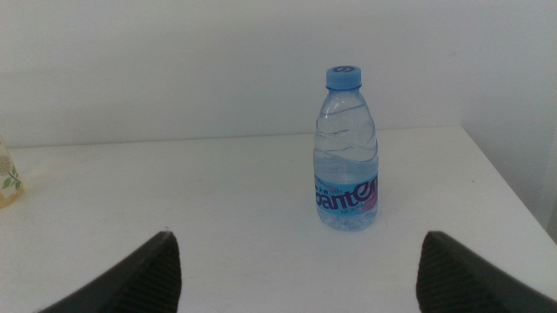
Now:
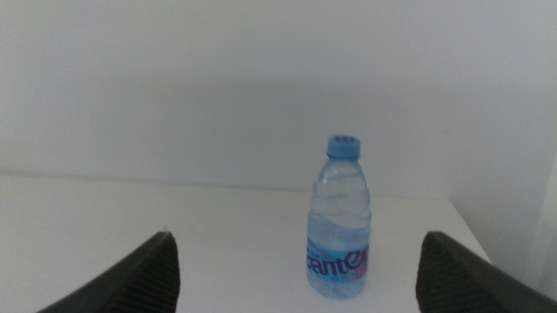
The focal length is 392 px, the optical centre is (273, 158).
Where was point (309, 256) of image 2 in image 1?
[318, 193]
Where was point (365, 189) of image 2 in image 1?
[369, 120]
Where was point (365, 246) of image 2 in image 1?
[374, 177]
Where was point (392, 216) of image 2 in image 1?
[401, 147]
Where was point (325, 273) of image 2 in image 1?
[335, 207]
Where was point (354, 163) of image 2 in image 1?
[356, 93]
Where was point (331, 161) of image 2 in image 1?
[331, 93]
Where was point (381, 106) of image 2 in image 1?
[384, 33]
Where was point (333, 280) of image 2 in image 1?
[344, 213]
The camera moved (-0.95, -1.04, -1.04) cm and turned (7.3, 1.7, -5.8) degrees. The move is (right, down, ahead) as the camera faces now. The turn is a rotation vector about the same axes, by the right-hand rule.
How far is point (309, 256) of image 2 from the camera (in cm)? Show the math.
In image 1: (318, 193)
Lens distortion: small
Without the rotation = (318, 193) rotated by (-7.3, -1.7, 5.8) degrees = (301, 248)
Shift in x = 301 − 309 = -8 px, too small to triangulate
Depth by eye ≈ 40.2 cm
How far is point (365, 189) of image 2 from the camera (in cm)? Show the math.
In image 1: (369, 120)
Lens distortion: small
Without the rotation = (369, 120) rotated by (-7.3, -1.7, 5.8) degrees = (357, 179)
Shift in y = 179 − 189 = -10 px
Pixels from centre = 179 − 158 = 21 px
Depth = (focal length × move down − pixels from centre × move ahead) / shift = (392 × (-1.04) − 21 × (-1.04)) / (-10) = (-407.68 − (-21.84)) / (-10) = -385.84 / (-10) = 38.6 cm
